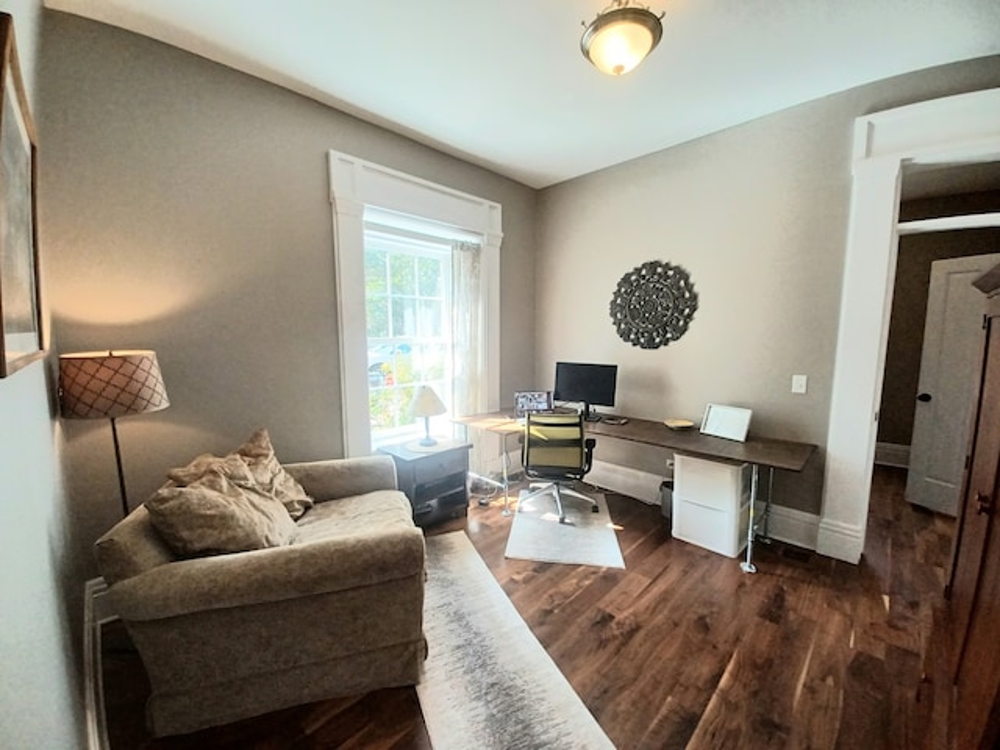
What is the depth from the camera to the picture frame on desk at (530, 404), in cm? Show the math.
Edges: (514, 404), (552, 404)
Real span across the view ≈ 33.8 cm
Apparent span = 552 - 514 = 38 px
Focal length ≈ 390 px
Distance from the camera = focal length × real span / apparent span = 390 × 33.8 / 38 = 346.9 cm
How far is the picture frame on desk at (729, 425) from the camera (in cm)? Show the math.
Edges: (703, 417), (750, 427)
Real span across the view ≈ 34.4 cm
Apparent span = √((750 - 703)² + (427 - 417)²) = 48 px
Distance from the camera = focal length × real span / apparent span = 390 × 34.4 / 48 = 279.5 cm
